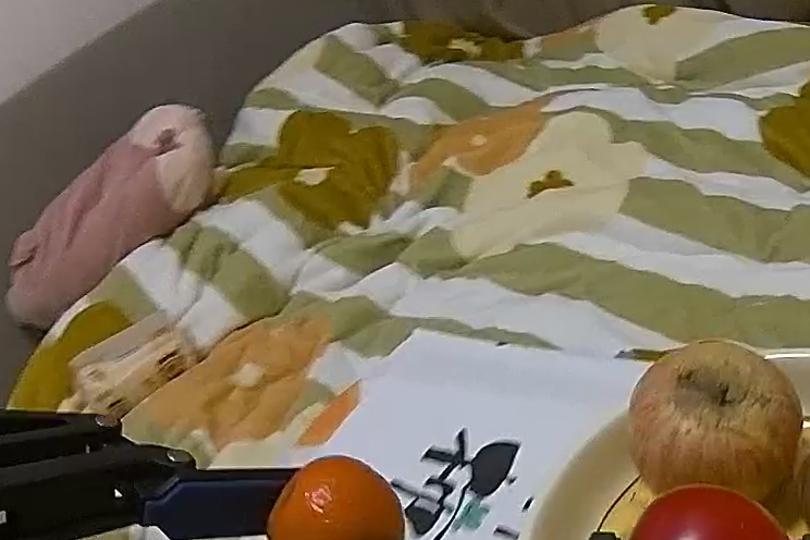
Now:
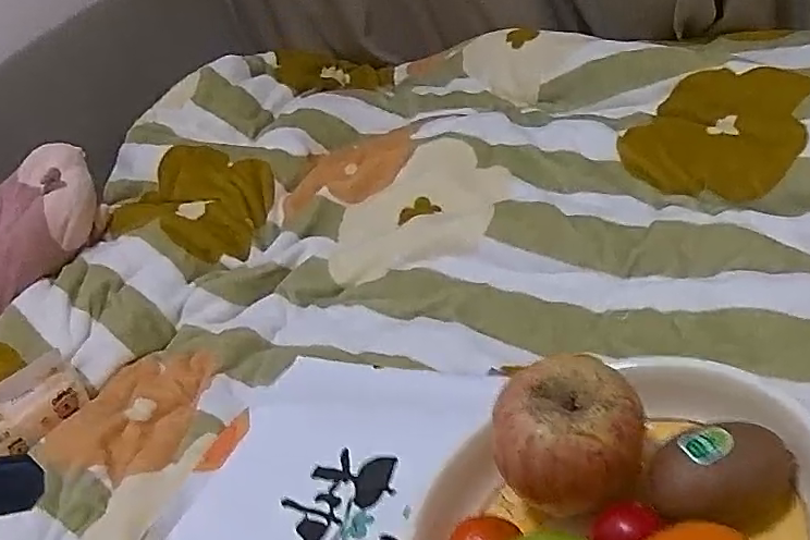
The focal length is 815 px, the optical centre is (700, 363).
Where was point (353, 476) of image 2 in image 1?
[468, 460]
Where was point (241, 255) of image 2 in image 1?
[361, 223]
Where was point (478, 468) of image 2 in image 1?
[610, 461]
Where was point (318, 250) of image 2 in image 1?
[442, 221]
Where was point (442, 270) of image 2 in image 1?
[572, 246]
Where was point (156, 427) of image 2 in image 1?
[264, 393]
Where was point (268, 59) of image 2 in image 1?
[395, 28]
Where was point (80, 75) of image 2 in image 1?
[198, 39]
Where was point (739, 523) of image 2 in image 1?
out of view
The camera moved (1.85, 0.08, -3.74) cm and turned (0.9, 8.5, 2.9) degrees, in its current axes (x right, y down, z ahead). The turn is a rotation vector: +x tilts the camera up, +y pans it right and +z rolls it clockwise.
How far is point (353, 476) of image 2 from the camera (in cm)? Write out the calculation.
Match in image 1: (468, 460)
Lens distortion: too large to triangulate
Depth by eye ≈ 42.5 cm
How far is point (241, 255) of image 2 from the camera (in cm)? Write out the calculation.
Match in image 1: (361, 223)
Lens distortion: too large to triangulate
Depth by eye ≈ 100.7 cm
